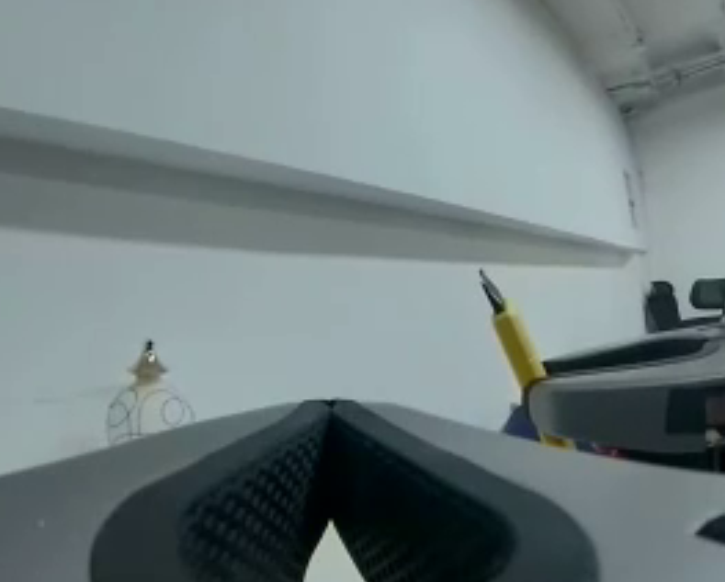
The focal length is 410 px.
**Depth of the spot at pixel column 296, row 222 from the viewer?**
About 92.7 cm.

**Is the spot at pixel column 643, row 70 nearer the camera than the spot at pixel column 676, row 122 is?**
yes

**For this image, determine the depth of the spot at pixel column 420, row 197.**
Somewhere near 101.9 cm.

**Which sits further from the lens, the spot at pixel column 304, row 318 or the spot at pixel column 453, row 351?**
The more distant is the spot at pixel column 453, row 351.

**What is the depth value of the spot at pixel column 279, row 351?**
The camera is 89.4 cm from the spot at pixel column 279, row 351.

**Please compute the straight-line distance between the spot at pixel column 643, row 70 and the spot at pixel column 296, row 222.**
I get 350.3 cm.

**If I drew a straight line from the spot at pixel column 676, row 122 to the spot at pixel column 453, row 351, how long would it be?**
366.7 cm

